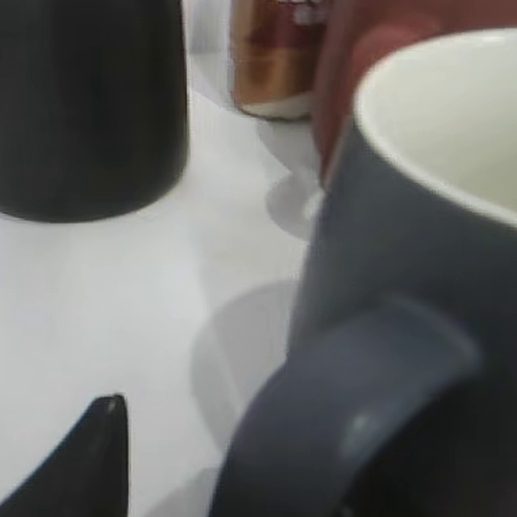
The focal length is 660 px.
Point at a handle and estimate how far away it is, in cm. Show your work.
Location: (352, 366)
Opposite edges: (250, 406), (351, 486)
Size in the image = √((351 - 250)² + (486 - 406)²) = 129 px
Real size ≈ 1.6 cm
Distance from the camera = focal length · real size / size in the image = 660 · 1.6 / 129 = 8.2 cm
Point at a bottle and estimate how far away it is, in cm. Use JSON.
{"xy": [283, 0], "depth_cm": 28.2}
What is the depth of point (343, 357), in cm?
8.6
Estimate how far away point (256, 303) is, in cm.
19.7
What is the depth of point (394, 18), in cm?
20.6
